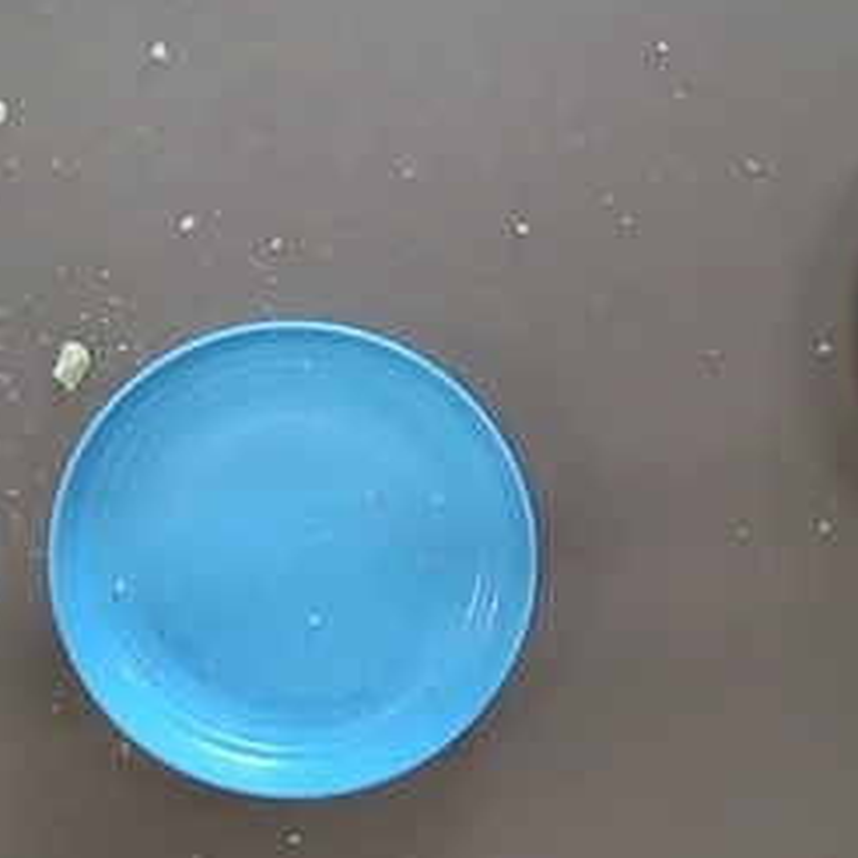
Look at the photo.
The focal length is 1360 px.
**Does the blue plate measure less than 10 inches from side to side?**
Yep

